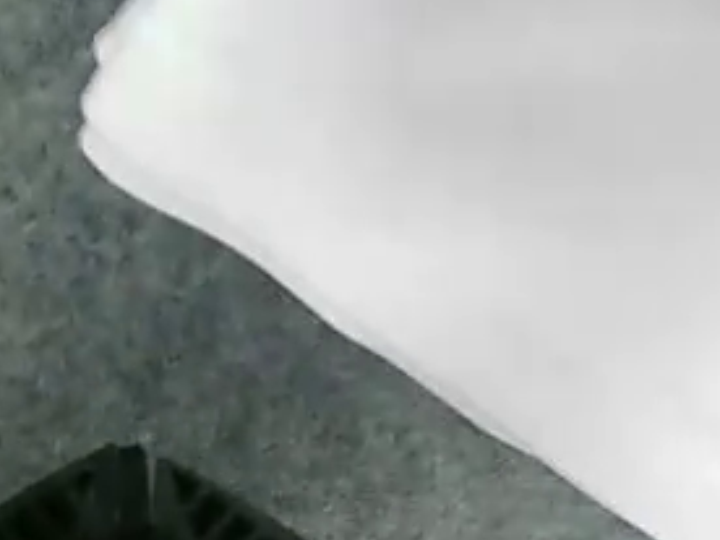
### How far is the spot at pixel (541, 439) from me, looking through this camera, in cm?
Around 17.6 centimetres.

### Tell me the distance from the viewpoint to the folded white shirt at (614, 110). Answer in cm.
Around 16.3 centimetres.

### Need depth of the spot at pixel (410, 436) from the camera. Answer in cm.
Around 24.5 centimetres.

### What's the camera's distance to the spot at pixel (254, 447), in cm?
Around 24.2 centimetres.

